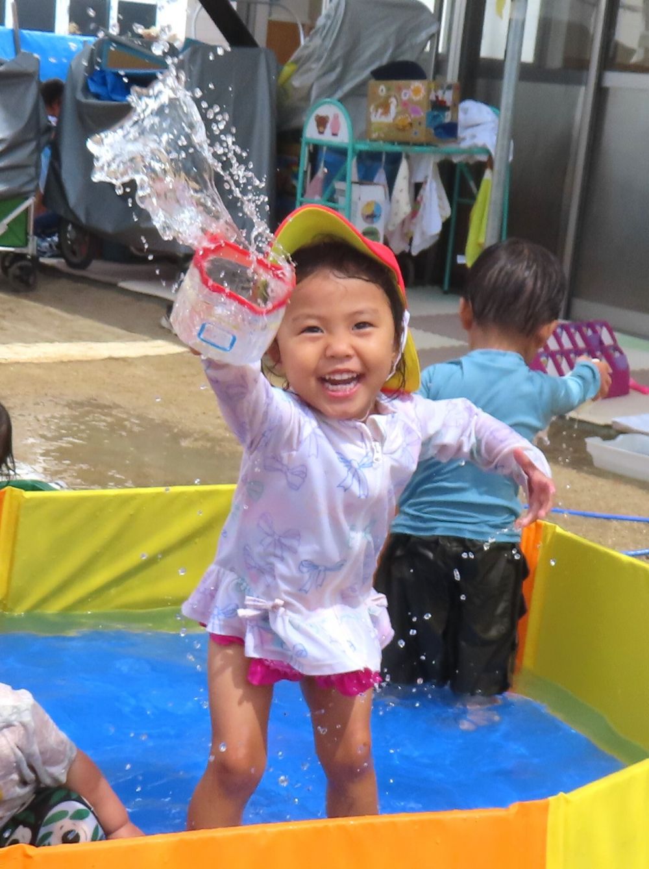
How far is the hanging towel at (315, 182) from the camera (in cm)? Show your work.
Edges: (321, 166), (311, 200)
Physical span ~ 20.2 cm
Span in the image = sqrt((321 - 311)**2 + (200 - 166)**2) = 35 px
Focal length ~ 1210 px
Depth = focal length * physical span / span in the image = 1210 * 20.2 / 35 = 698.3 cm
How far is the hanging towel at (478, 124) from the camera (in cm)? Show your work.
Edges: (462, 101), (493, 155)
Physical span ~ 35.4 cm
Span in the image = sqrt((493 - 462)**2 + (155 - 101)**2) = 62 px
Depth = focal length * physical span / span in the image = 1210 * 35.4 / 62 = 690.9 cm
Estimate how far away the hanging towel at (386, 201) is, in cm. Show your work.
Edges: (377, 171), (384, 233)
Physical span ~ 35.1 cm
Span in the image = sqrt((384 - 377)**2 + (233 - 171)**2) = 62 px
Depth = focal length * physical span / span in the image = 1210 * 35.1 / 62 = 685.0 cm
